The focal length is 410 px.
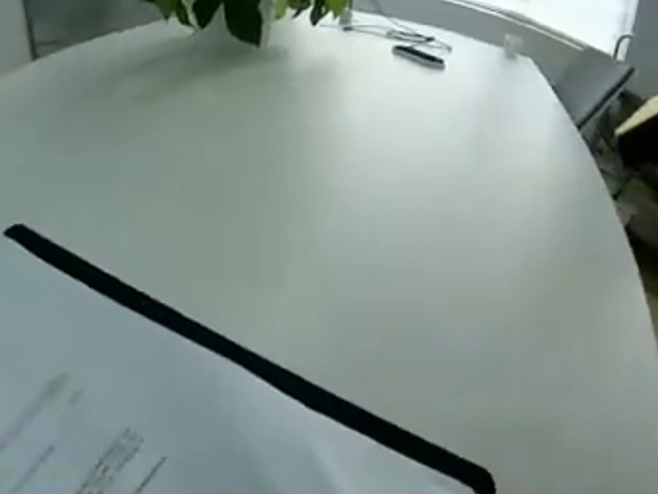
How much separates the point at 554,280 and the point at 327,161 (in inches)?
7.37

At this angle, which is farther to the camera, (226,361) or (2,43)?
(2,43)

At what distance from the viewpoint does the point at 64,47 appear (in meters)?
2.429

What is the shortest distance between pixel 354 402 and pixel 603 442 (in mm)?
131

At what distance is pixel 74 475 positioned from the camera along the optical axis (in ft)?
0.342

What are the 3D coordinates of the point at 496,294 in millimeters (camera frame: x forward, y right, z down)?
(220, 97, 23)

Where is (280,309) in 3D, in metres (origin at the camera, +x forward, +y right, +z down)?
(0.189, -0.023, 0.029)

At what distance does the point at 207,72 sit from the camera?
0.517 m

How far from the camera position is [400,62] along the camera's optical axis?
2.244 ft

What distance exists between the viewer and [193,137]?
334 mm

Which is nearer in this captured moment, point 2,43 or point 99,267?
point 99,267

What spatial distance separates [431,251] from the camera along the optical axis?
0.240m

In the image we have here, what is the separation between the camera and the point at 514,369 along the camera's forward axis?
0.179 metres

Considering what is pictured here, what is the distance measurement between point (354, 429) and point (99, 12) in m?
3.162

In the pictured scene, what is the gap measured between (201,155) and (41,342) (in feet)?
0.648

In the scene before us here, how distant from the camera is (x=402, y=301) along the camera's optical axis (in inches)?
8.04

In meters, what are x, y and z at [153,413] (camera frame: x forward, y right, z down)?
(0.129, -0.064, 0.060)

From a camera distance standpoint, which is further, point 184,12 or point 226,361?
point 184,12

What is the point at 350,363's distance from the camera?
0.170m

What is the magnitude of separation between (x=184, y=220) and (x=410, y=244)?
0.448 feet

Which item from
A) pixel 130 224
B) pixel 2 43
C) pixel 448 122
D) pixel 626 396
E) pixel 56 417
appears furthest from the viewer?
pixel 2 43

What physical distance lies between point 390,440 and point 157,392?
9.2cm

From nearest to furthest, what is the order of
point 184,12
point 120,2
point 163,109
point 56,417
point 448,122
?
point 56,417 < point 163,109 < point 448,122 < point 184,12 < point 120,2
